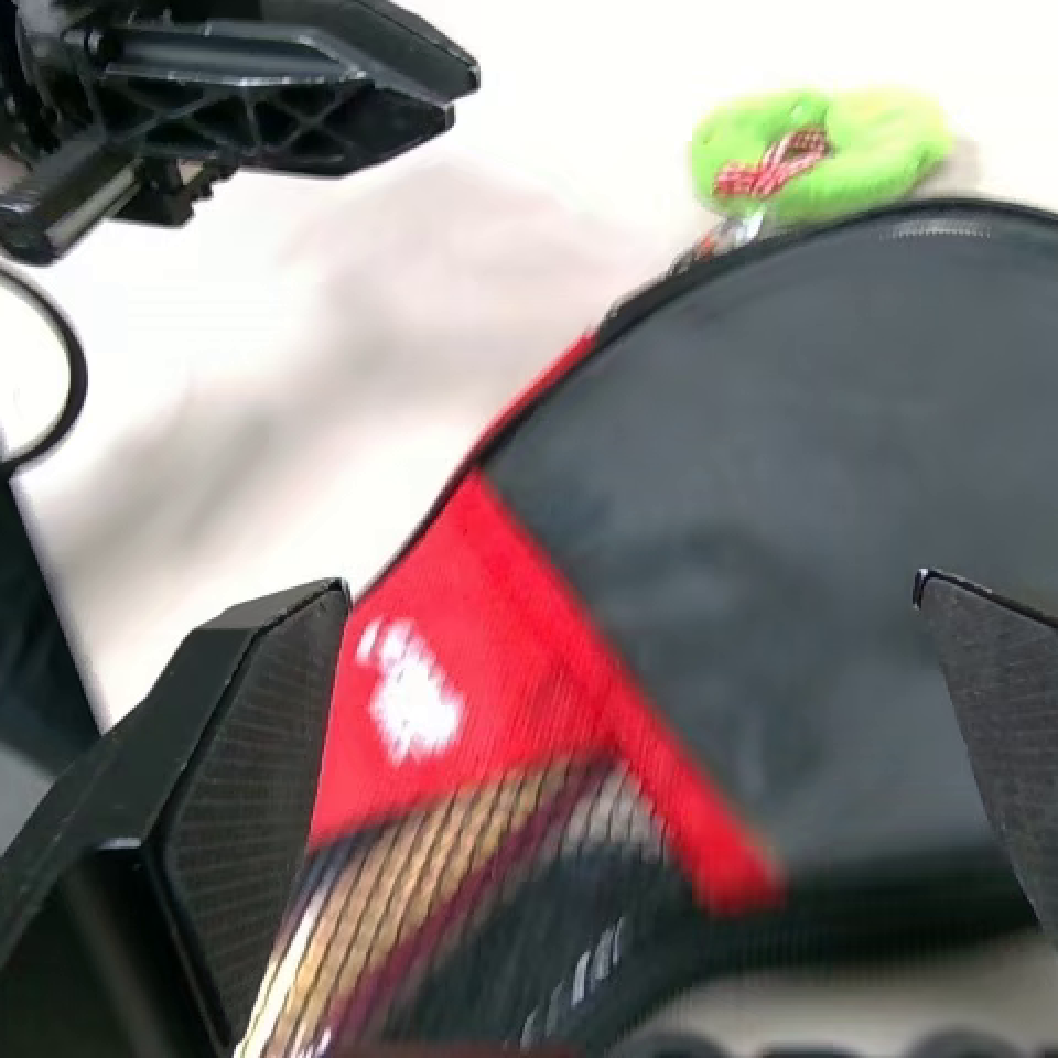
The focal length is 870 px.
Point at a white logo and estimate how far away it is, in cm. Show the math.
Pixel: (415, 706)
Opposite edges: (372, 699), (441, 671)
Apparent size = √((441 - 372)² + (699 - 671)²) = 74 px
True size ≈ 1.7 cm
Distance from the camera = focal length × true size / apparent size = 870 × 1.7 / 74 = 20.0 cm
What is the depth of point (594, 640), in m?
0.193
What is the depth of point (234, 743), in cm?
7.1
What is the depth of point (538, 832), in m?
0.172
